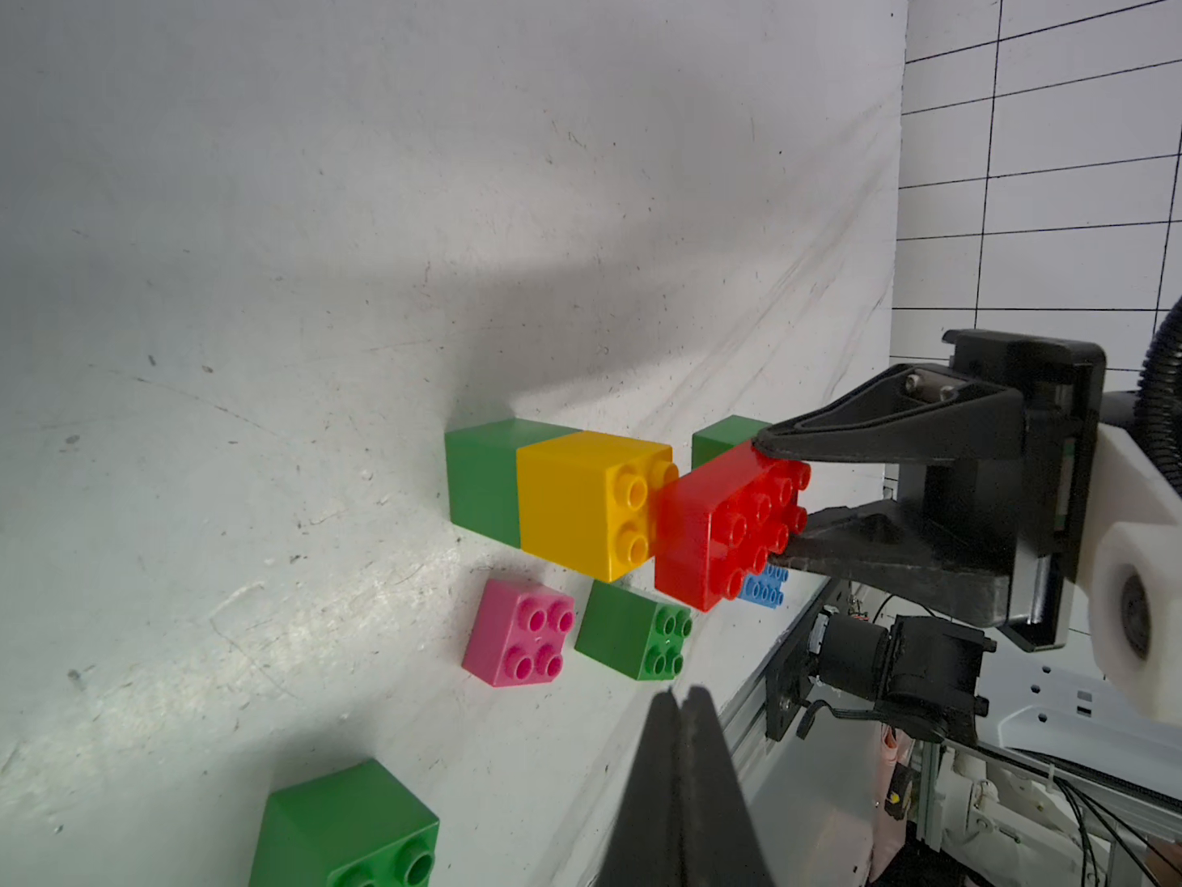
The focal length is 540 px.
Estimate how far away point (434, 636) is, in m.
0.196
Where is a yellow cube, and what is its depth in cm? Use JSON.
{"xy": [592, 477], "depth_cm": 15.1}
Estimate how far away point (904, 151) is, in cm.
68.3
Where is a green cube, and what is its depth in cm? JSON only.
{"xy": [349, 831], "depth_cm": 14.9}
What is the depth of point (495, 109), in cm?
19.7
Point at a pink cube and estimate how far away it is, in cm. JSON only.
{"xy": [522, 625], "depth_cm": 20.2}
